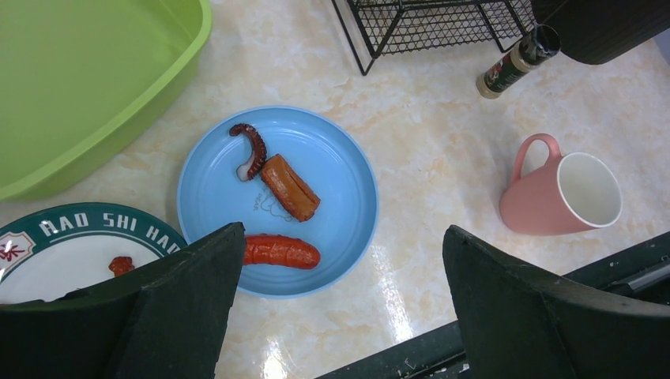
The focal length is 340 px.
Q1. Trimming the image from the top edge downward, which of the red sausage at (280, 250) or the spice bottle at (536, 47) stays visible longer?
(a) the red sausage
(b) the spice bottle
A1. (a)

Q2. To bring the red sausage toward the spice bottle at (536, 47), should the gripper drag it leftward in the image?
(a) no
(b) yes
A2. (a)

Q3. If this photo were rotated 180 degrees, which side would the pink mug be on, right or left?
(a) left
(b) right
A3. (a)

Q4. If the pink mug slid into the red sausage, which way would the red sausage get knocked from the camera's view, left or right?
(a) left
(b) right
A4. (a)

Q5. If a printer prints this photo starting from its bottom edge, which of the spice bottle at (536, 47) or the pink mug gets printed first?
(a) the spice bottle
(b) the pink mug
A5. (b)

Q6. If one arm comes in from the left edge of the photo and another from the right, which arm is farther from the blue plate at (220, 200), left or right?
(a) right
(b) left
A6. (a)

